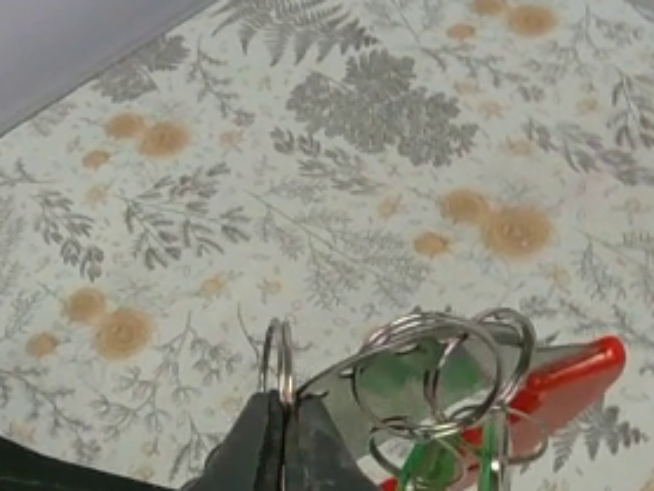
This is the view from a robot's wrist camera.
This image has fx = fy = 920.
### nearer the camera? the spot at x=445, y=116 or the spot at x=579, y=325
spot at x=579, y=325

### nearer the camera? the spot at x=311, y=160 or the spot at x=198, y=27
spot at x=311, y=160

### nearer the camera? the spot at x=212, y=409 or the spot at x=163, y=165
spot at x=212, y=409

